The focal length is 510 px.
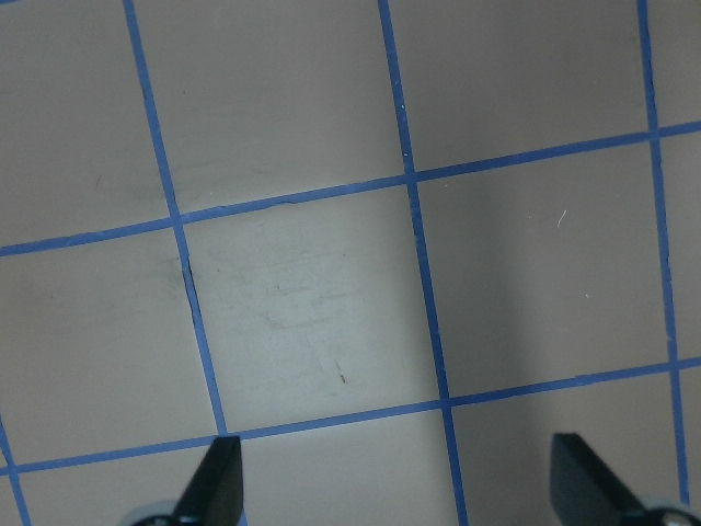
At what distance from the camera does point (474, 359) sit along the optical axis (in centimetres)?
53.0

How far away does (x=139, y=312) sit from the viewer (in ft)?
1.735

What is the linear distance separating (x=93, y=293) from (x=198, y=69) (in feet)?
0.829

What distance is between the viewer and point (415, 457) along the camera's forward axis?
1.792 feet

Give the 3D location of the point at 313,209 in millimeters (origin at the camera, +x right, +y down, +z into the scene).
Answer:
(-42, -53, 511)

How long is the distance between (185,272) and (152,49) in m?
0.220

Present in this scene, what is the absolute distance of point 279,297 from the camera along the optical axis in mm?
524

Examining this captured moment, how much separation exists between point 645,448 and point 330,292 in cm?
37.7

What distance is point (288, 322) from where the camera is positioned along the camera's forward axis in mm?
528

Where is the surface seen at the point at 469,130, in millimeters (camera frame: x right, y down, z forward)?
(112, -129, 498)

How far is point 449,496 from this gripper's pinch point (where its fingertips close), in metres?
0.447

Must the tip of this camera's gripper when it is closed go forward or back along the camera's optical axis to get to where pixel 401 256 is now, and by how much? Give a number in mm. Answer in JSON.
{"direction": "forward", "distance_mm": 356}

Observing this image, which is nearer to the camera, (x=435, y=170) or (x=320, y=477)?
(x=435, y=170)

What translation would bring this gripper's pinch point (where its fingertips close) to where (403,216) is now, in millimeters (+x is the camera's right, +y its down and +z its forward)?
(37, -105, 350)

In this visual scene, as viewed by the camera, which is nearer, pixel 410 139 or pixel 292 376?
pixel 410 139

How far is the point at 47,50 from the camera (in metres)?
0.494

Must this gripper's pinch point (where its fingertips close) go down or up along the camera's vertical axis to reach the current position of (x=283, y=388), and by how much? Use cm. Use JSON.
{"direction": "down", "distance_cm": 7.6}

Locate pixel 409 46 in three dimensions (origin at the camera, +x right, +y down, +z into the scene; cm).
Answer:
(5.2, -20.8, 48.8)

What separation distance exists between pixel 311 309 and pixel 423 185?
0.170 metres

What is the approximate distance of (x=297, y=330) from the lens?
1.735 feet

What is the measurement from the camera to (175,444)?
549mm

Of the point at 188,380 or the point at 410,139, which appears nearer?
the point at 410,139

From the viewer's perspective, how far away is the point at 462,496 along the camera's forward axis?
0.551 m

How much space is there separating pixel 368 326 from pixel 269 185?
0.175m

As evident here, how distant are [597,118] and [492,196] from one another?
0.125 m
